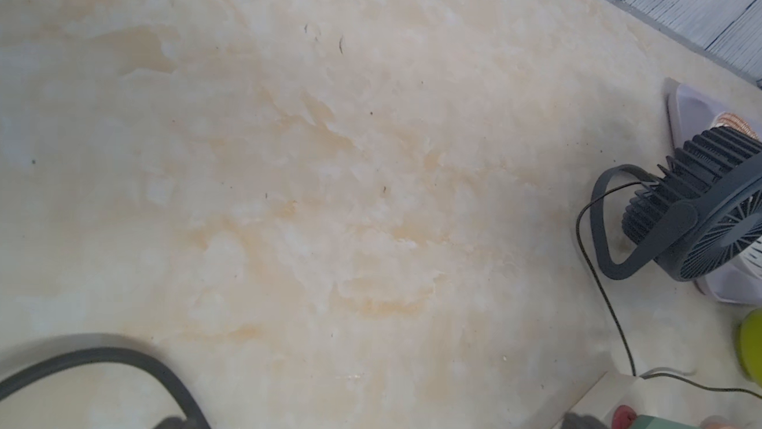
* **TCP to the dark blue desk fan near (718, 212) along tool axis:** 0.20 m
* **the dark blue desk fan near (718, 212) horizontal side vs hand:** Right
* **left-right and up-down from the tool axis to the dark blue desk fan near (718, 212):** 0.27 m to the right, then 0.05 m down
